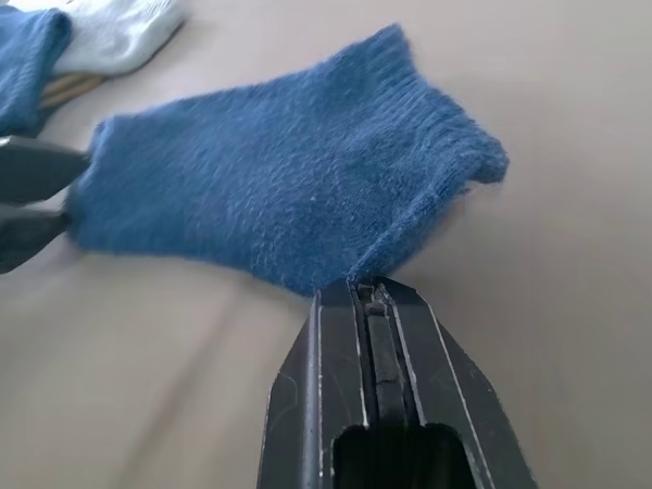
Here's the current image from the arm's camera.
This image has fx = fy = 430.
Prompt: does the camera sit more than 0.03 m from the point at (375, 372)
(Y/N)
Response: Y

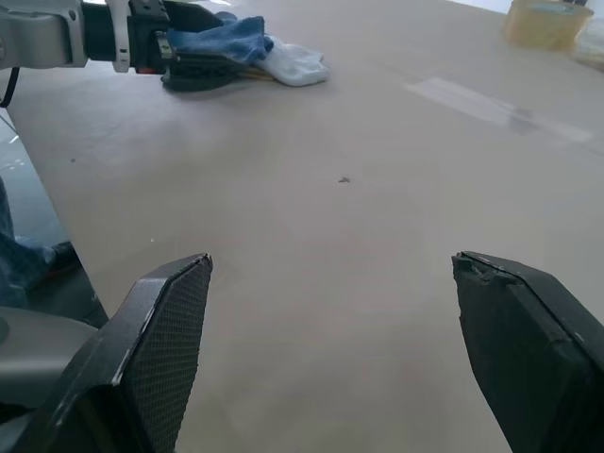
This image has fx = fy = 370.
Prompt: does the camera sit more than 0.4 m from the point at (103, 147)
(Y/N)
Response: N

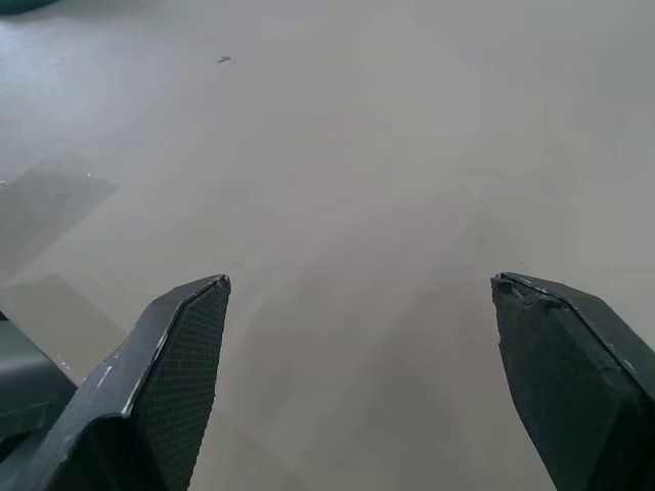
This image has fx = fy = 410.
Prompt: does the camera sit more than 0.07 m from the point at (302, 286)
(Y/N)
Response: Y

